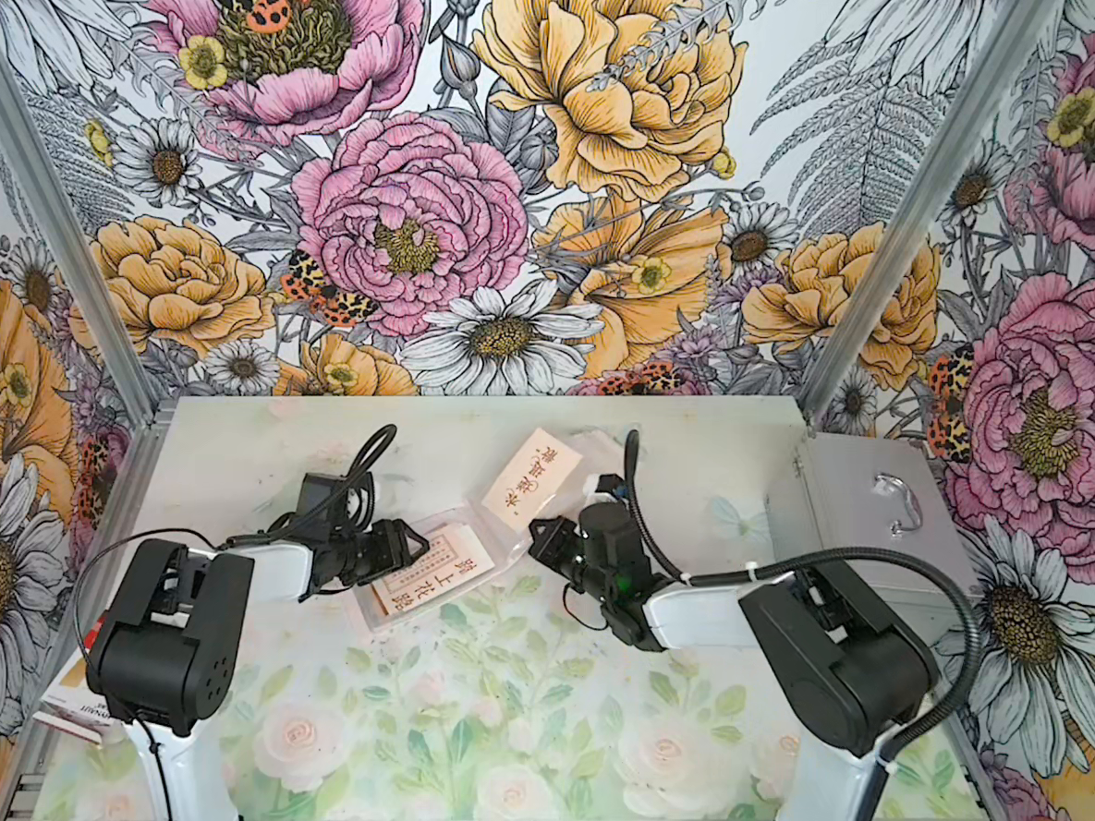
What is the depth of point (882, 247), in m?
1.045
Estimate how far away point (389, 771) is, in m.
0.844
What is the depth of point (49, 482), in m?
0.987
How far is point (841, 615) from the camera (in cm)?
57.5
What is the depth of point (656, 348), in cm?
119.6
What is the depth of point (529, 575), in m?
1.017
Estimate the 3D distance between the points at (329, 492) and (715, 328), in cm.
72.5
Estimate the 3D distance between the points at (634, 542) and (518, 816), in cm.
34.8
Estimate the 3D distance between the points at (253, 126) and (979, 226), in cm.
94.2
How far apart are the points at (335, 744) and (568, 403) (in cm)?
72.8
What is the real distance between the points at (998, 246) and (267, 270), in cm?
97.7
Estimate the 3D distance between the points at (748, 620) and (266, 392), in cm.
94.5
